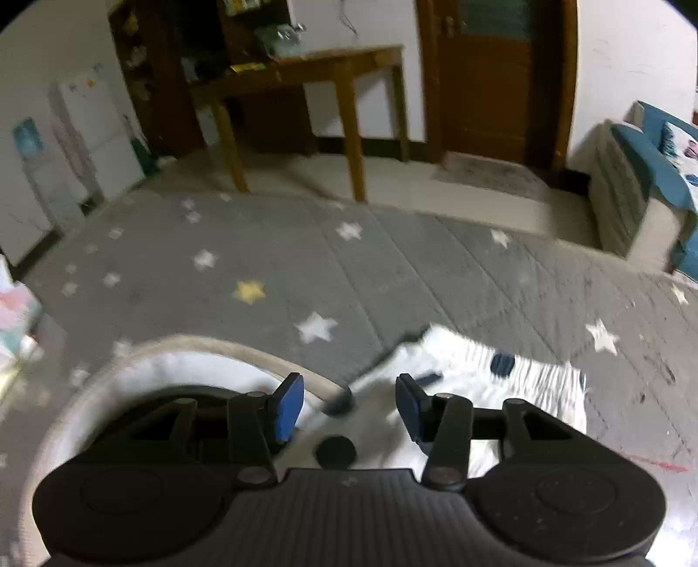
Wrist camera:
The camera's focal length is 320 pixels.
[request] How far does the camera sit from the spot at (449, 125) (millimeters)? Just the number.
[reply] 1758
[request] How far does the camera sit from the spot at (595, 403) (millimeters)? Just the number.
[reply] 142
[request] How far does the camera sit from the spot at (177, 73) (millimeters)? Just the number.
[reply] 2268
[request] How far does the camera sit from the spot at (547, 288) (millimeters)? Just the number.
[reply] 206
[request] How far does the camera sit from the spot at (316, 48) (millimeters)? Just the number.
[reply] 1553
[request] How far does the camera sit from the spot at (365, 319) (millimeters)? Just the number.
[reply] 212
